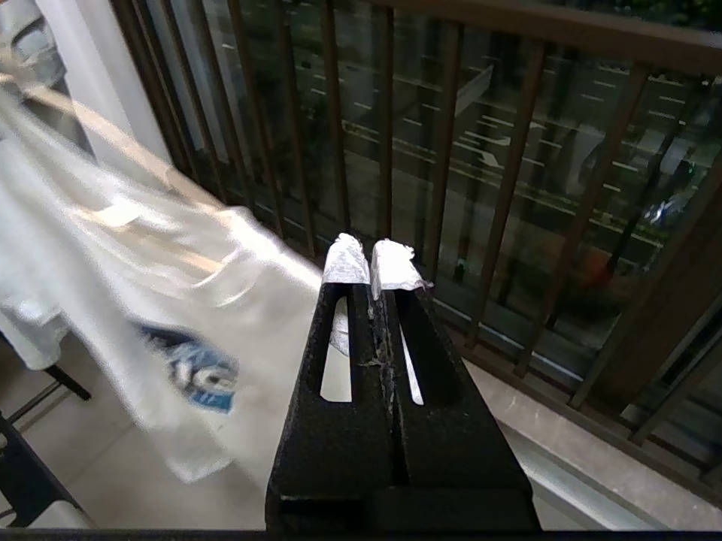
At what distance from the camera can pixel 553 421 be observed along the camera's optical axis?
42.20 inches

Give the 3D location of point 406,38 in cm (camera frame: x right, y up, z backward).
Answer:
(7.0, 36.4, -76.8)

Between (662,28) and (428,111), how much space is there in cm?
35.9

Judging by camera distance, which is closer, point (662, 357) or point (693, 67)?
point (693, 67)

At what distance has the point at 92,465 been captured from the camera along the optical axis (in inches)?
50.90

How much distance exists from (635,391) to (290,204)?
3.022 ft

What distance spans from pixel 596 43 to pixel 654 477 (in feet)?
2.71

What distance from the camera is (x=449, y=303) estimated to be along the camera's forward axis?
121.0 cm

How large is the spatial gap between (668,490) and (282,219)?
43.32 inches

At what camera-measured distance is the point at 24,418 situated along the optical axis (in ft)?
4.59

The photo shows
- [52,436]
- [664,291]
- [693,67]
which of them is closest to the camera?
[693,67]

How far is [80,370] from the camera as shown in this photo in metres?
1.53

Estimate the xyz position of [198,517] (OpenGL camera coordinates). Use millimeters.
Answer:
(-412, -625, -1193)

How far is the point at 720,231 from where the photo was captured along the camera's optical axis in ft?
2.23

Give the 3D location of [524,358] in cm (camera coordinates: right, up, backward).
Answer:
(36.3, -19.6, -111.0)

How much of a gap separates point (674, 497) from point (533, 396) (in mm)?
301

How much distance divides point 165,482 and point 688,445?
121.3 cm

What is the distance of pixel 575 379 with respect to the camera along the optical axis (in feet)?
3.53

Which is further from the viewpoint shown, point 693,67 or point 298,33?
point 298,33

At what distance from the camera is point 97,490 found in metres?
1.25

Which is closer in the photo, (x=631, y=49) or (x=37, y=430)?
(x=631, y=49)

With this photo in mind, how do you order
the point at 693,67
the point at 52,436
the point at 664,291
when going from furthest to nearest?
the point at 52,436 → the point at 664,291 → the point at 693,67

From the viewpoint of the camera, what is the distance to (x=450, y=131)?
85.6cm
